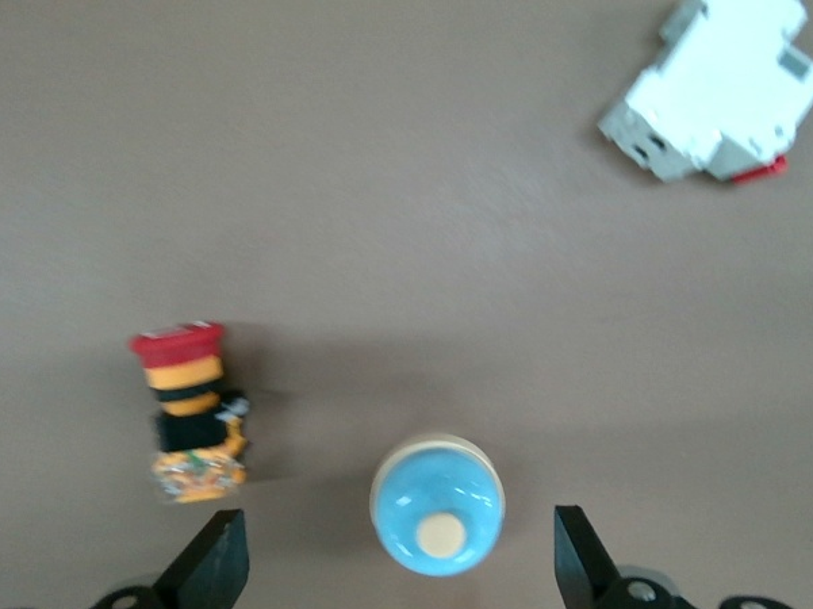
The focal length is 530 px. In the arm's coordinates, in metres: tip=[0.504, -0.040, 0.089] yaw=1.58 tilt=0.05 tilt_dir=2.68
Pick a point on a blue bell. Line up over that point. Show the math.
Blue bell: at (436, 505)
Where the gripper would land: (406, 434)
Gap right in the image ≈ 0.014 m
Gap up in the image ≈ -0.021 m
Image right, in the arm's axes = (cos(yaw), sin(yaw)) = (cos(1.58), sin(1.58)) = (-0.009, 1.000)
Image up, in the arm's axes = (-sin(yaw), cos(yaw)) = (-1.000, -0.009)
Move = gap right × image right + gap up × image up = 0.014 × (-0.009, 1.000) + (-0.021) × (-1.000, -0.009) = (0.021, 0.014) m
Goal = tip + move = (0.504, -0.040) + (0.021, 0.014) = (0.525, -0.026) m
Distance to move = √(0.021² + 0.014²) = 0.025 m
Already lined up (within 0.02 m)? 0.025 ≥ 0.02, so no
